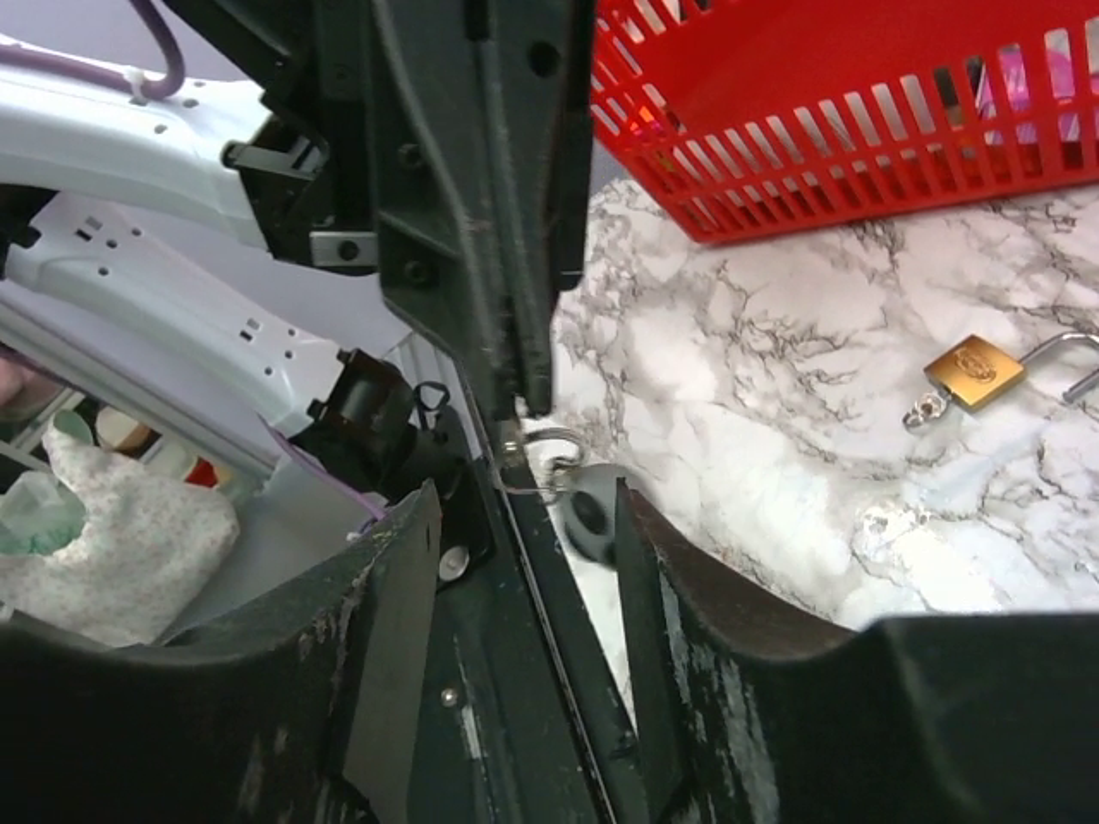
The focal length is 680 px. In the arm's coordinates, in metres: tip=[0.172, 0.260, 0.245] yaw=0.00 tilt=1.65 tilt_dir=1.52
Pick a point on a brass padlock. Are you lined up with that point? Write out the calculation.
Brass padlock: pixel (974, 373)
Where the gripper would land, going straight down: (853, 780)
Offset right in the picture: about 0.122 m
Offset up in the picture: about 0.165 m
Picture right, in the arm's axes = (cos(yaw), sin(yaw)) = (cos(0.00), sin(0.00)) = (1.000, 0.000)
Picture up, in the arm's axes = (-sin(yaw), cos(yaw)) = (0.000, 1.000)
Move = offset right * picture right + offset up * picture up = 0.122 * (1.000, 0.000) + 0.165 * (0.000, 1.000) = (0.122, 0.165) m
Target = tip + move = (0.172, 0.260) + (0.122, 0.165) = (0.294, 0.425) m
Distance to move = sqrt(0.122^2 + 0.165^2) = 0.205 m
Lined up (within 0.02 m)? 0.205 >= 0.02, so no
